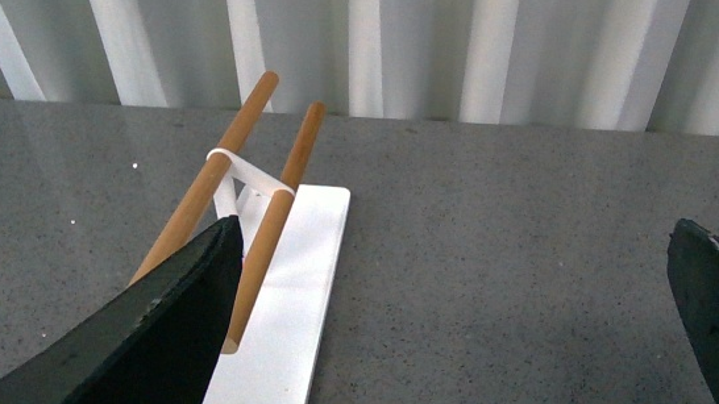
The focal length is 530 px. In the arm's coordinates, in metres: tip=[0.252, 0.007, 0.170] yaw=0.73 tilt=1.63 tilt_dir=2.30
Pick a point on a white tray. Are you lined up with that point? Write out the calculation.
White tray: pixel (258, 394)
Where the gripper would land if lowered straight down: below the picture
Gap right in the picture ≈ -0.099 m
Gap up in the picture ≈ 0.157 m
Picture right, in the arm's axes = (cos(yaw), sin(yaw)) = (cos(0.73), sin(0.73)) = (0.745, 0.667)
Picture up, in the arm's axes = (-sin(yaw), cos(yaw)) = (-0.667, 0.745)
Move = gap right × picture right + gap up × picture up = -0.099 × (0.745, 0.667) + 0.157 × (-0.667, 0.745) = (-0.178, 0.051) m
Goal = tip + move = (0.252, 0.007) + (-0.178, 0.051) = (0.074, 0.058) m
Length of the move = √((-0.178)² + 0.051²) = 0.185 m
Lined up (within 0.02 m)? 0.185 ≥ 0.02, so no
